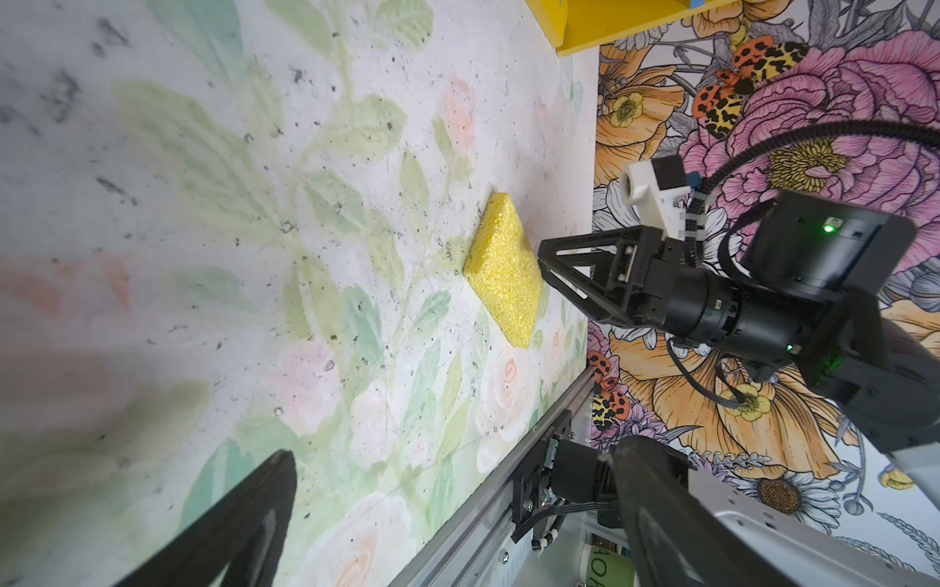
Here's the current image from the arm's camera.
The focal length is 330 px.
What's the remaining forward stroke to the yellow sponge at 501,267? The yellow sponge at 501,267 is 0.181 m ahead.
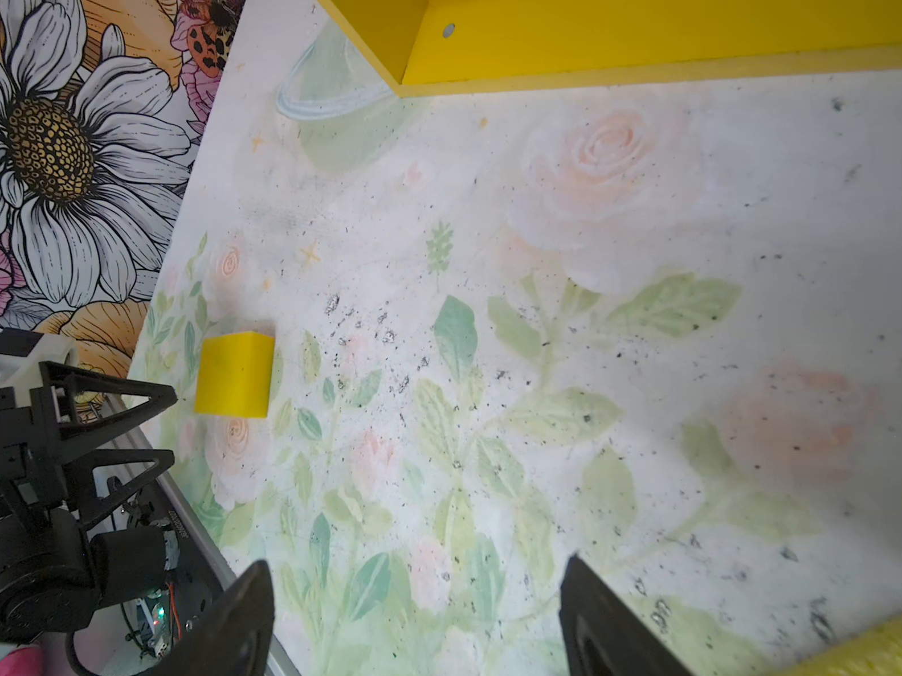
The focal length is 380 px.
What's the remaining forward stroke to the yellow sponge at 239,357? The yellow sponge at 239,357 is 0.244 m ahead.
